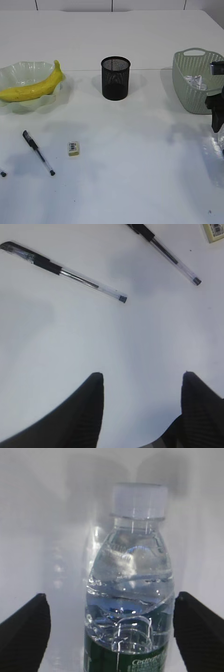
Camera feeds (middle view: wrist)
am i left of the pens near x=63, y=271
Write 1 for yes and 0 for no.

0

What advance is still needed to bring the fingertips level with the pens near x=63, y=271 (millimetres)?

175 mm

